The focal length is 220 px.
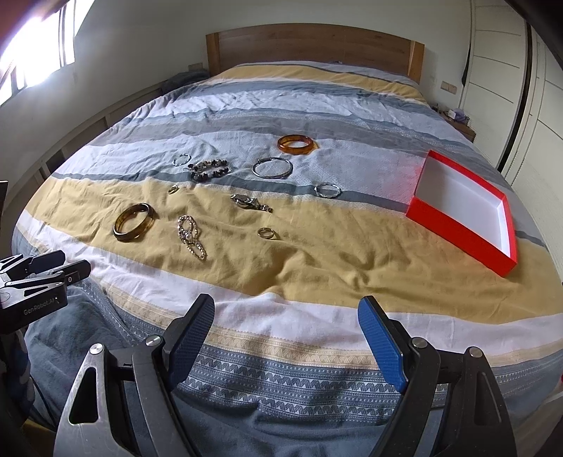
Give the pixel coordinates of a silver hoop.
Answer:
(272,168)

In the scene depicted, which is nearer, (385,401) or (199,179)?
(385,401)

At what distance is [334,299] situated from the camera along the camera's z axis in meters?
0.206

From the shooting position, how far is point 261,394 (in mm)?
147

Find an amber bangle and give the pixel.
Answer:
(296, 145)

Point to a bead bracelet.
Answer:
[209, 168]

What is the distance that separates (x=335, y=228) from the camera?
0.267 m

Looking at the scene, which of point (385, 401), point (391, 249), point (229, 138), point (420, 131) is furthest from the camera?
point (420, 131)

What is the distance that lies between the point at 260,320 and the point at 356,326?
0.294ft

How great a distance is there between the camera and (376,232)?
262mm

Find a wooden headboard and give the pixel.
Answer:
[312, 45]

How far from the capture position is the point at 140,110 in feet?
2.536

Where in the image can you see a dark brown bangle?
[134, 221]

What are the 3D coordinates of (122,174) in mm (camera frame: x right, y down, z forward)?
(-382, -152, 382)

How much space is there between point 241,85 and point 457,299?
130.3 centimetres

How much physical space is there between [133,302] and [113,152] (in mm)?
589

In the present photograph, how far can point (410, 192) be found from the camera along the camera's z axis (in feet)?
1.045

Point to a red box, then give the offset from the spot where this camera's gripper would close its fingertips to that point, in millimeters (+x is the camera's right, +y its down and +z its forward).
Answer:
(465,210), offset (323, -89, 164)

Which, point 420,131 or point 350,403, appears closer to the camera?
point 350,403

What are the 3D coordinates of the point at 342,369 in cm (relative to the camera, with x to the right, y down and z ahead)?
(4.6, 10.6, 15.0)

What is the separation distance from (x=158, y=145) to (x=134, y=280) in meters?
0.433

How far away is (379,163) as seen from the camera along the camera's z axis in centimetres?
37.0

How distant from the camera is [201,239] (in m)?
0.253
